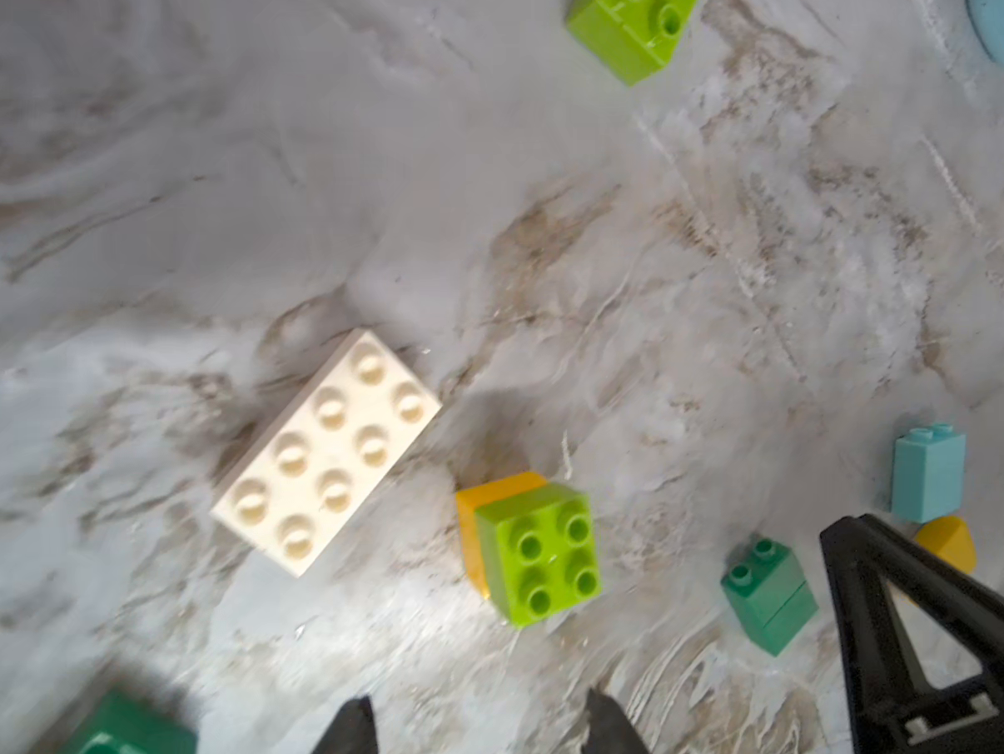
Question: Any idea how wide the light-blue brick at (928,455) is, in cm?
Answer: about 3.5cm

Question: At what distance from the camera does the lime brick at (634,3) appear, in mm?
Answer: about 170mm

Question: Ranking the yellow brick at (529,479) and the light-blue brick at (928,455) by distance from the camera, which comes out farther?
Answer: the light-blue brick

